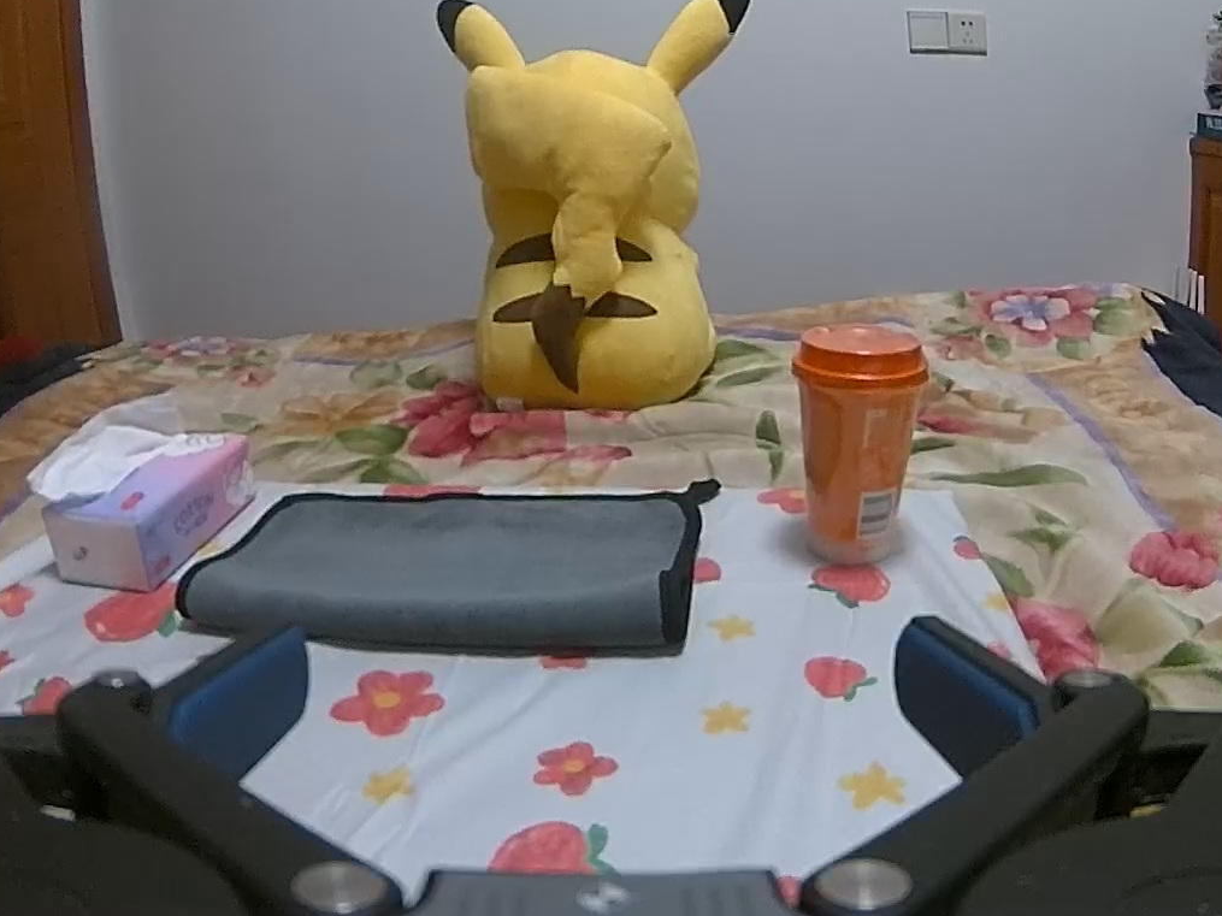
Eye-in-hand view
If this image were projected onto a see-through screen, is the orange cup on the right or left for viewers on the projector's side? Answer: right
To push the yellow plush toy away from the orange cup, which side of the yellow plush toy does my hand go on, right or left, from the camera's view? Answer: right
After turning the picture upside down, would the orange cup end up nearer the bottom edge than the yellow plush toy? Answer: no
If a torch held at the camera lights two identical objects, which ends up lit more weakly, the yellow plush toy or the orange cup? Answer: the yellow plush toy
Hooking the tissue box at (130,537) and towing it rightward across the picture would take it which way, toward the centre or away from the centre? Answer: toward the centre
